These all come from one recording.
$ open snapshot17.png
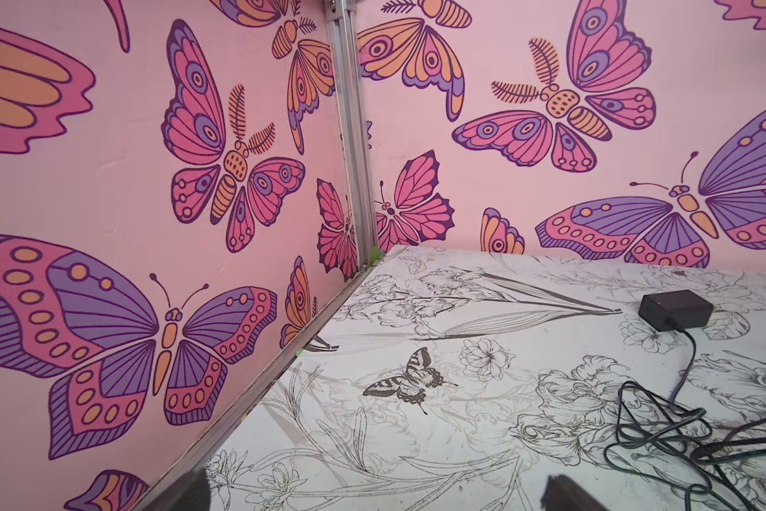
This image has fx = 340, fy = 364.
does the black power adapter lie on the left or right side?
right
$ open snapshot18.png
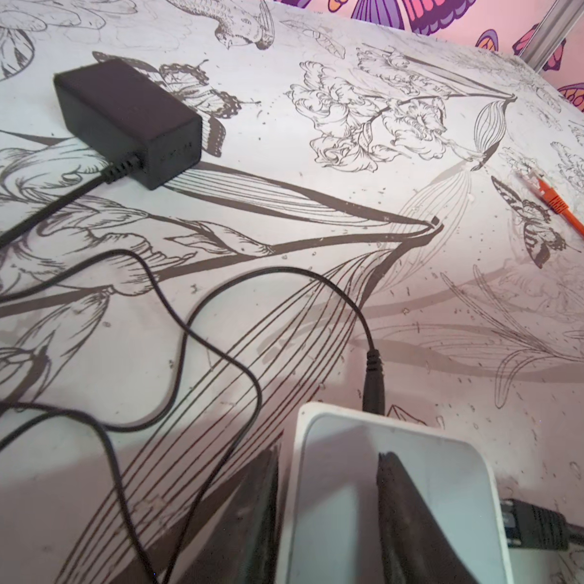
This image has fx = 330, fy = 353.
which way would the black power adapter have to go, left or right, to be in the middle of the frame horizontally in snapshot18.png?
right
